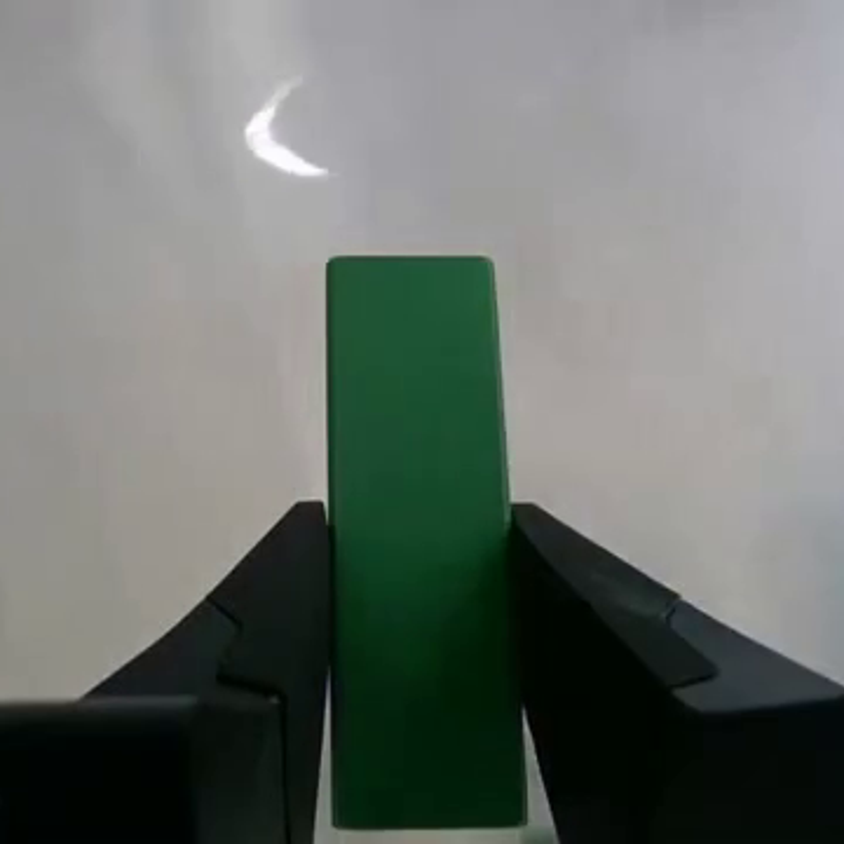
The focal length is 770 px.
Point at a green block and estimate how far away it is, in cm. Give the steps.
Position in the image: (430, 774)
Edges: (334, 544), (505, 541)
Apparent span = √((505 - 334)² + (544 - 541)²) = 171 px
True span ≈ 2.1 cm
Distance from the camera = focal length × true span / apparent span = 770 × 2.1 / 171 = 9.5 cm
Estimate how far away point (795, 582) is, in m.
0.278
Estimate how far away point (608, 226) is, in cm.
31.8
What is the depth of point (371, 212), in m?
0.334
